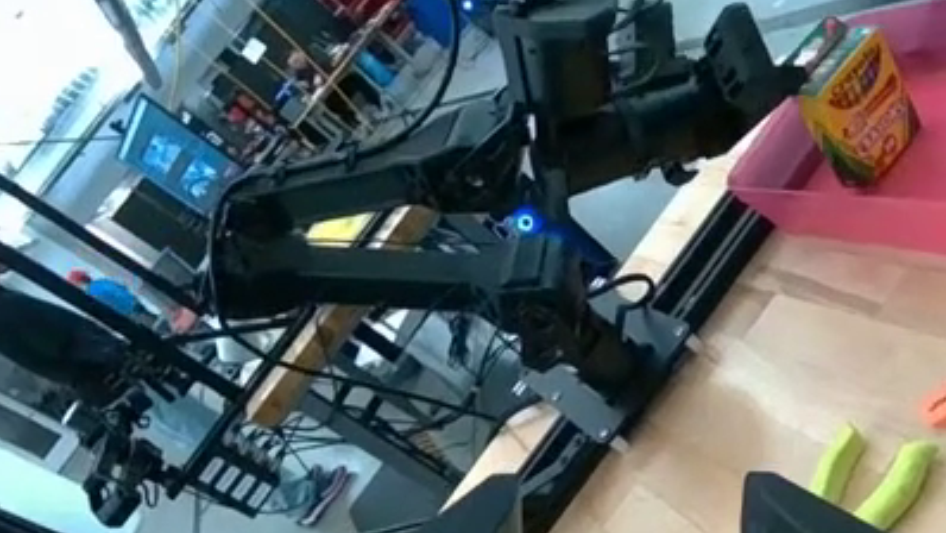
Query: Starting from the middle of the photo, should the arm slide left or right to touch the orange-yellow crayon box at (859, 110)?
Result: right
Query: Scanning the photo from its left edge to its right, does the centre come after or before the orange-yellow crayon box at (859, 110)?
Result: before
